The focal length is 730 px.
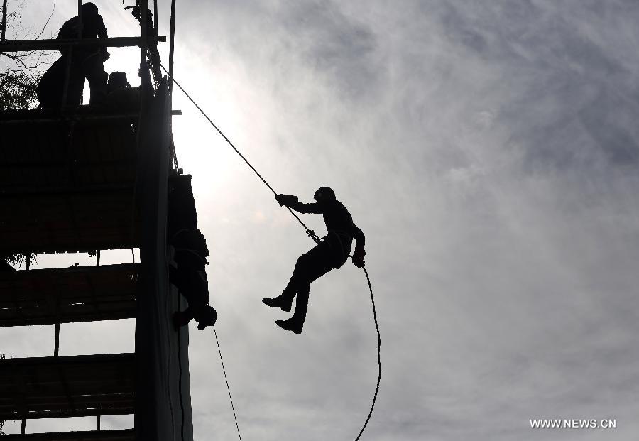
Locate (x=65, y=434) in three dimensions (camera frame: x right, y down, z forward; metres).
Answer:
(-3.46, 2.91, 9.98)

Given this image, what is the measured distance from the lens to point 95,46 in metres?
9.45

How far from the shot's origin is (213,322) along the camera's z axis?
9086 mm

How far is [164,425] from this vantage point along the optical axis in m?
7.64

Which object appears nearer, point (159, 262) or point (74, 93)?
point (159, 262)

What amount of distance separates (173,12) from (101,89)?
70.7 inches

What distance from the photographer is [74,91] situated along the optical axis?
32.3 feet

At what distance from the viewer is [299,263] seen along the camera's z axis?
991cm

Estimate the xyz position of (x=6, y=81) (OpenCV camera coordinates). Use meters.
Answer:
(-7.19, -3.20, 16.81)

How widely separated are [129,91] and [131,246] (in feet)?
6.14

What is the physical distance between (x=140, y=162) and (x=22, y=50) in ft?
8.17

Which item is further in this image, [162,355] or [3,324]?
[3,324]

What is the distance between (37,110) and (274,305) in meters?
3.81

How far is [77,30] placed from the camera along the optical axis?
9.97m

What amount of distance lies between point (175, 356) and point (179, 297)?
1.20 metres

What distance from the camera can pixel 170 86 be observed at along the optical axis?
31.9 ft

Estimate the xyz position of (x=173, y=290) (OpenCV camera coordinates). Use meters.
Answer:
(-1.90, 0.92, 9.53)

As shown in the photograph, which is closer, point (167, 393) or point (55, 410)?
point (167, 393)

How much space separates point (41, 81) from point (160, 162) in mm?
2931

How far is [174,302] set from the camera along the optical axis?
959cm

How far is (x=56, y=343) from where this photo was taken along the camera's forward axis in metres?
9.65
